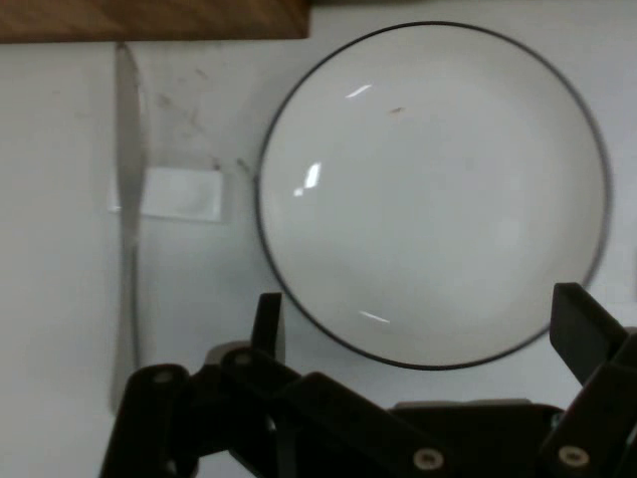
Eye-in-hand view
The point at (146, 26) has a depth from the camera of 36 cm.
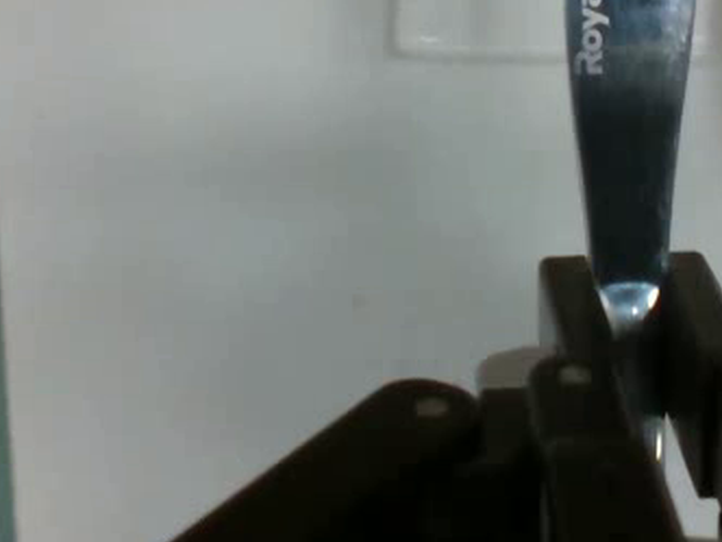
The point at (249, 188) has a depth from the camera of 35 cm.
